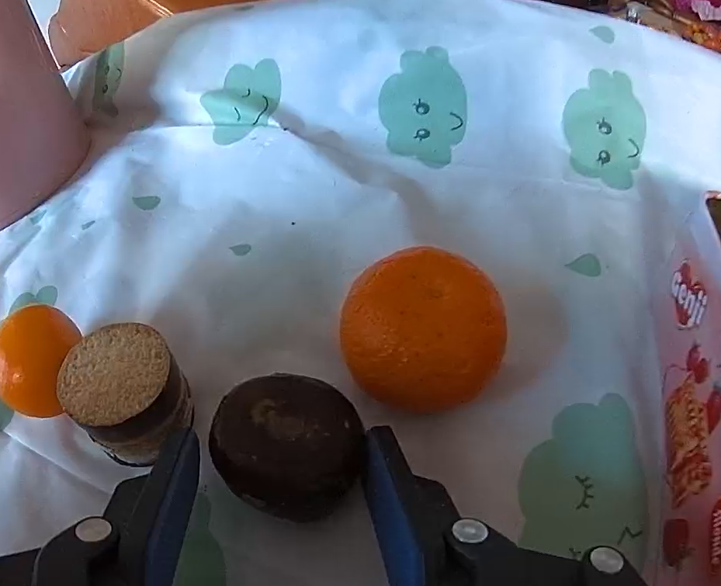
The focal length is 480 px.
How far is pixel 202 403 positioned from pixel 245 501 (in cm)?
4.2

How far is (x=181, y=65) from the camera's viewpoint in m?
0.24

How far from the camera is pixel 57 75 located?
232 mm

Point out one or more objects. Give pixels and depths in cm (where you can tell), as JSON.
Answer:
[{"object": "pink box", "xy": [698, 442]}, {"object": "dark brown round fruit", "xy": [287, 446], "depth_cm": 10.5}, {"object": "large orange", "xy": [423, 326], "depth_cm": 11.8}]

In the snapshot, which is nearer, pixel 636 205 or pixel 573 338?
pixel 573 338

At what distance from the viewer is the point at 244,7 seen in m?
0.25

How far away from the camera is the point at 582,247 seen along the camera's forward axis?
170mm

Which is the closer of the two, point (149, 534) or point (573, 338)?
point (149, 534)

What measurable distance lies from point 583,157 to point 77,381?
227 mm

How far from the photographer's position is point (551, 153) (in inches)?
8.29

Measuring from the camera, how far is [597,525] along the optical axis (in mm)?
105

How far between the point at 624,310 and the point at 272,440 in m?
0.13

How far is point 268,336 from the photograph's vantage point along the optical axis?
154 mm

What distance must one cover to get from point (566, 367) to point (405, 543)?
88 mm

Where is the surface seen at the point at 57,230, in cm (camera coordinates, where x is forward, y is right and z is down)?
(19.8, -14.7, -3.3)

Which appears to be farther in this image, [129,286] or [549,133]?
[549,133]

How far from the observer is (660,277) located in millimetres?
162

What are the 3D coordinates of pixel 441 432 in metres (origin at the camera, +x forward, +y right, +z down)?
(0.129, 0.024, 0.039)
